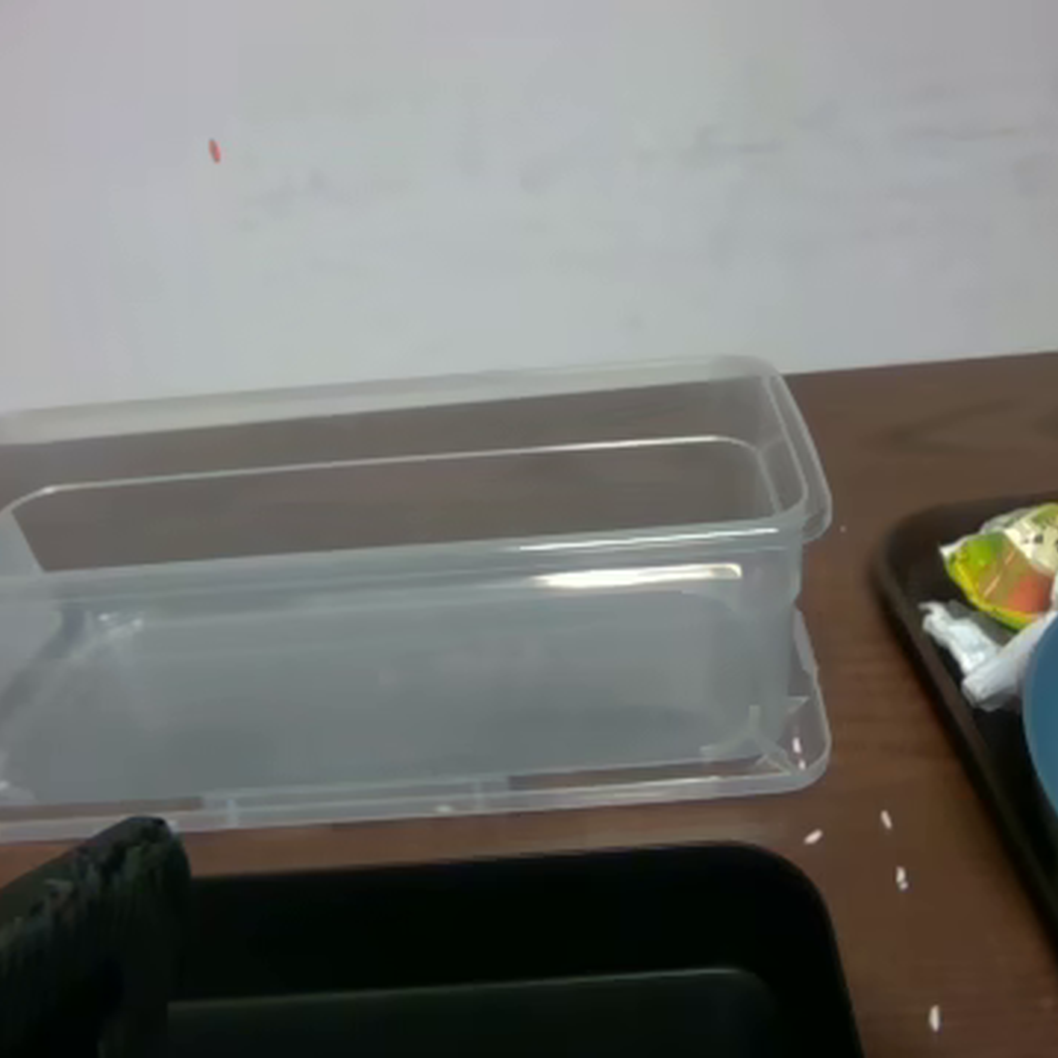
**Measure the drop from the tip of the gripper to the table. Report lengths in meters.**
0.166 meters

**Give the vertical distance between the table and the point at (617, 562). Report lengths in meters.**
0.096 meters

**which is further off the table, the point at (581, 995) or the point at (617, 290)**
The point at (617, 290)

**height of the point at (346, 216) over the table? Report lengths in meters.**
0.124 meters

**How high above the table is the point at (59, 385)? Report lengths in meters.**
0.039 meters

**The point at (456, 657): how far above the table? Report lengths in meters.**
0.062 meters

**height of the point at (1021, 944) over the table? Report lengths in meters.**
0.000 meters

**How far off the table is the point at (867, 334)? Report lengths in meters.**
0.022 meters

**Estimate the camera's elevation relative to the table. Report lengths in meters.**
0.244 meters

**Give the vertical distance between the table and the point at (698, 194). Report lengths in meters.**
0.117 meters

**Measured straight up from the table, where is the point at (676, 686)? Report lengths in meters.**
0.040 meters

